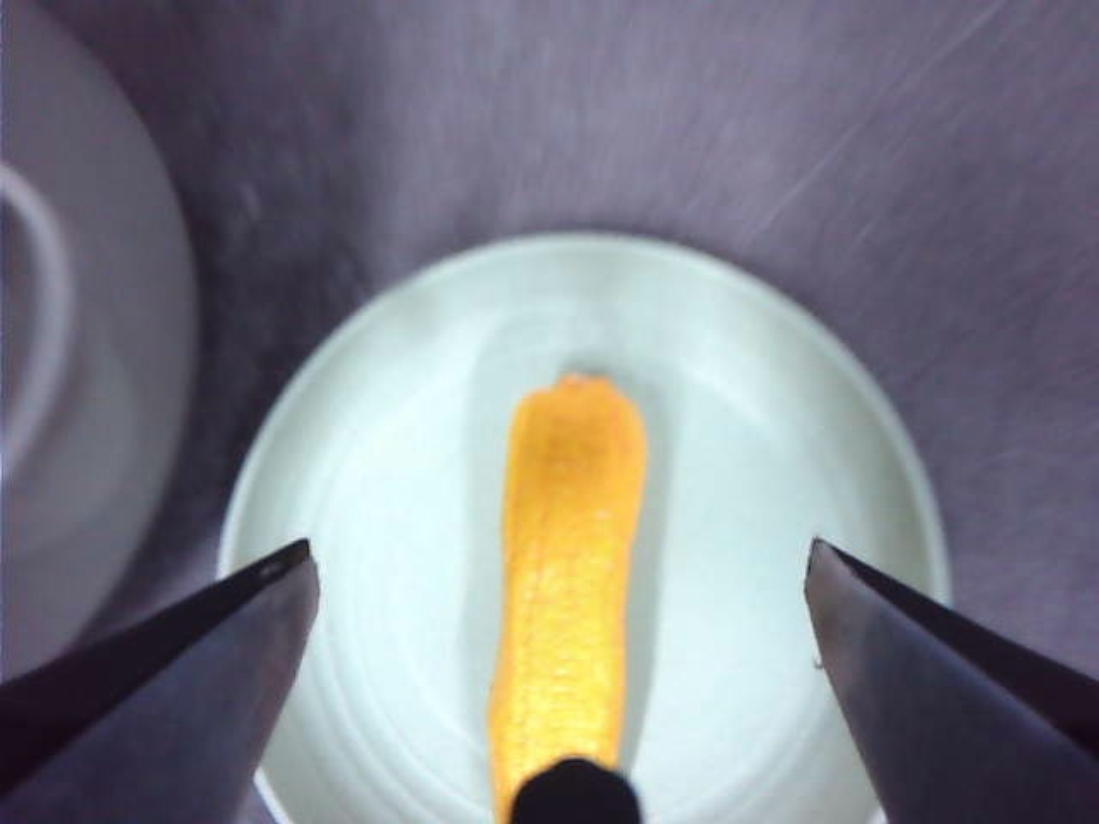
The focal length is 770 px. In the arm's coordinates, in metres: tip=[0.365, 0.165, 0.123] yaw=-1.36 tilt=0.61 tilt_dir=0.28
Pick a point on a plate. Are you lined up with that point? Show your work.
Plate: at (780, 447)
Going straight down, the gripper lands at: (570, 571)
Offset right in the picture: about 0.062 m
Offset up in the picture: about 0.039 m
Picture right, in the arm's axes = (cos(yaw), sin(yaw)) = (cos(-1.36), sin(-1.36)) = (0.209, -0.978)
Picture up, in the arm's axes = (-sin(yaw), cos(yaw)) = (0.978, 0.209)
Move = offset right * picture right + offset up * picture up = 0.062 * (0.209, -0.978) + 0.039 * (0.978, 0.209) = (0.051, -0.052) m
New position = tip + move = (0.365, 0.165) + (0.051, -0.052) = (0.416, 0.113) m
Length of the move = sqrt(0.051^2 + (-0.052)^2) = 0.073 m
Lined up (within 0.02 m)? 0.073 >= 0.02, so no
